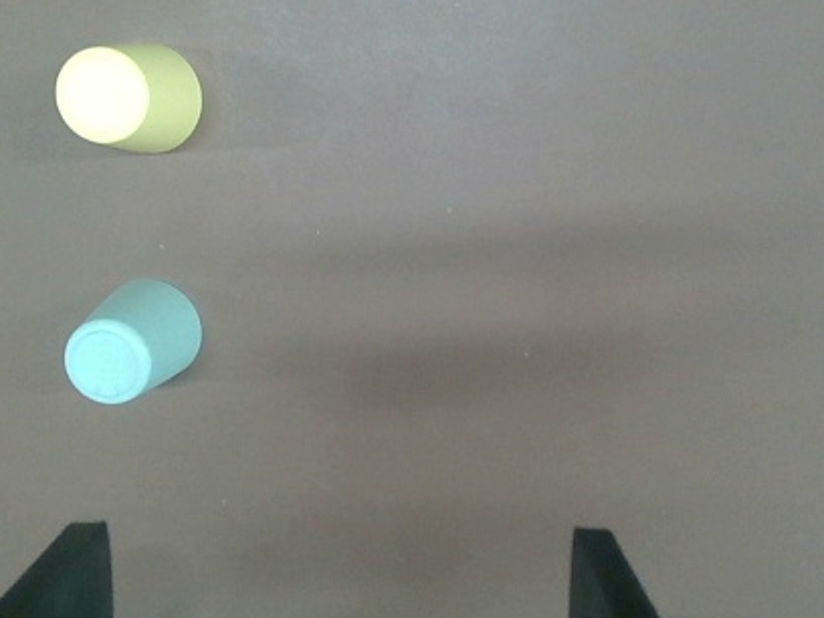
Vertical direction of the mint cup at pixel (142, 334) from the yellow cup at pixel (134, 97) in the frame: down
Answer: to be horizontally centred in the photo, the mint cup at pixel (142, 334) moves right.
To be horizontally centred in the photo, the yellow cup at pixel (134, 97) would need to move right.
